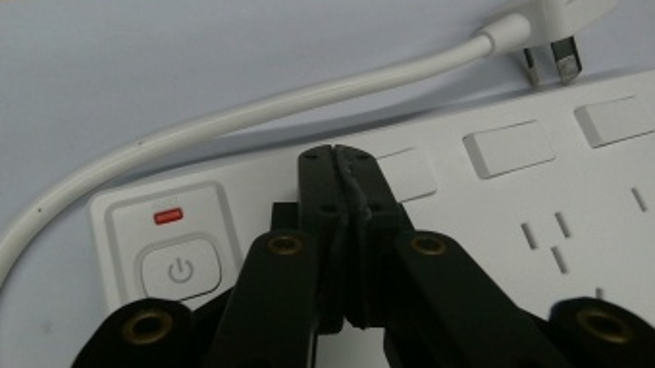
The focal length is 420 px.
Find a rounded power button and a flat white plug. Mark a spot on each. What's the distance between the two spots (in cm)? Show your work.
Rounded power button: pixel (182, 270), depth ≈ 9.8 cm
Flat white plug: pixel (565, 6), depth ≈ 13.9 cm
Difference in the image plane ≈ 14.0 cm
Depth difference = 13.9 − 9.8 = 4.1 cm
Straight-line distance = √(difference in the image plane² + depth difference²) = √(14.0² + 4.1²) = 14.6 cm
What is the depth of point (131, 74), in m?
0.14
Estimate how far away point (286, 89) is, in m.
0.15
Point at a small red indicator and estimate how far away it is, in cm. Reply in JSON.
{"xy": [170, 216], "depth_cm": 10.2}
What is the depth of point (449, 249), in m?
0.07
